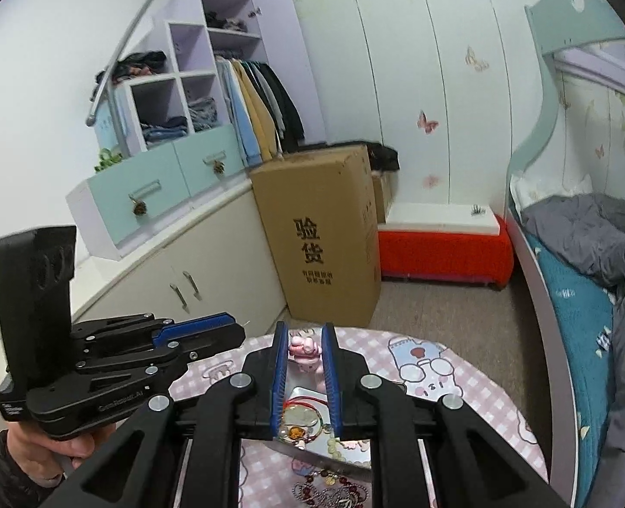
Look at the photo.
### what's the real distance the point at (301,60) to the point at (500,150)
125 cm

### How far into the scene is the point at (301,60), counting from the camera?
127 cm

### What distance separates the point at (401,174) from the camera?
151 cm

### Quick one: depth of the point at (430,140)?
133 cm

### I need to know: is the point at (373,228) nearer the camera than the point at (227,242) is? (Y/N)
N

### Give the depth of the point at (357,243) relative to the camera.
107 cm

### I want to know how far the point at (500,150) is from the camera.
116 cm

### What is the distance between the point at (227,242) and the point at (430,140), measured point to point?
122 cm

